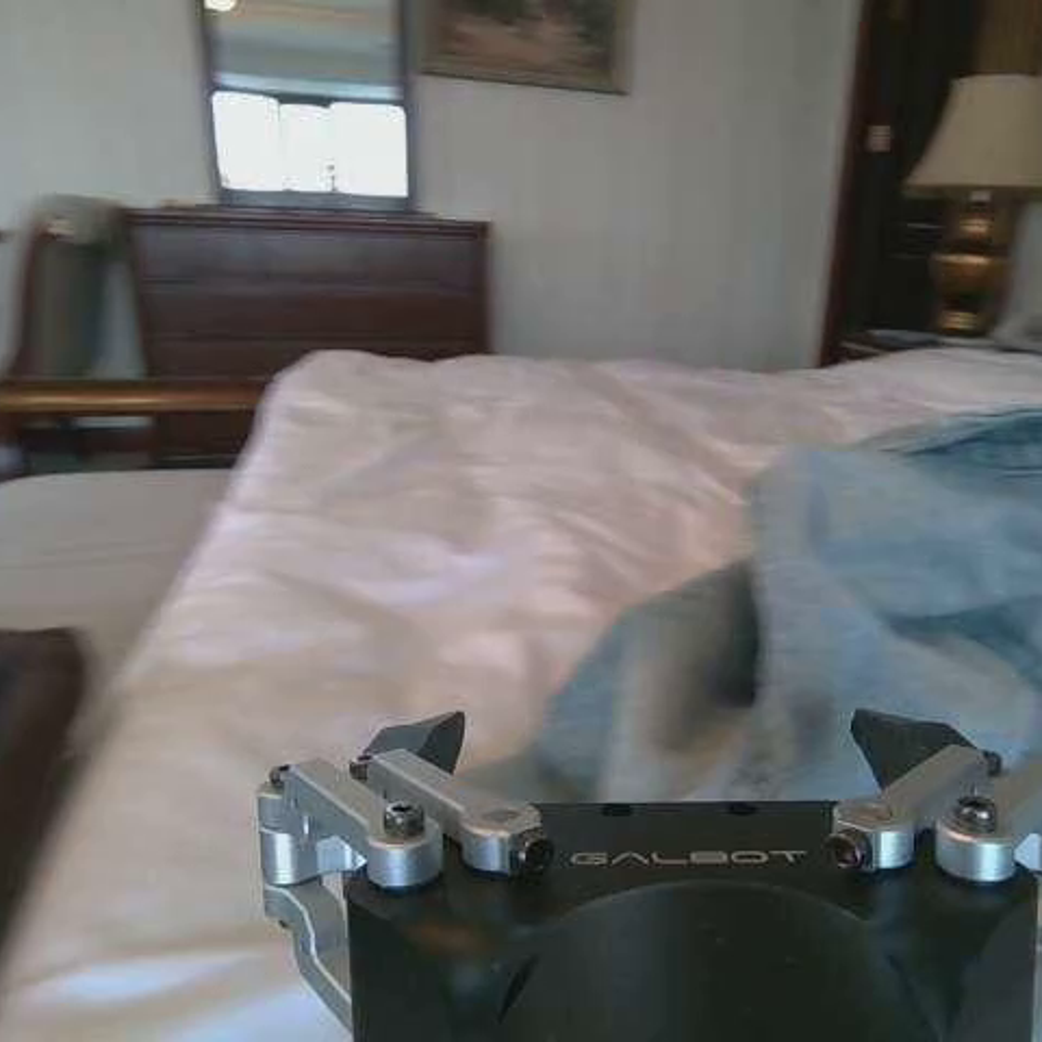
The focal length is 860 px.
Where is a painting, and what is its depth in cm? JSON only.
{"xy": [565, 44], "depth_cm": 323.4}
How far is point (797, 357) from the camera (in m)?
3.917
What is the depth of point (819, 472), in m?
0.291
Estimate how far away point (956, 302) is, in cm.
261.4
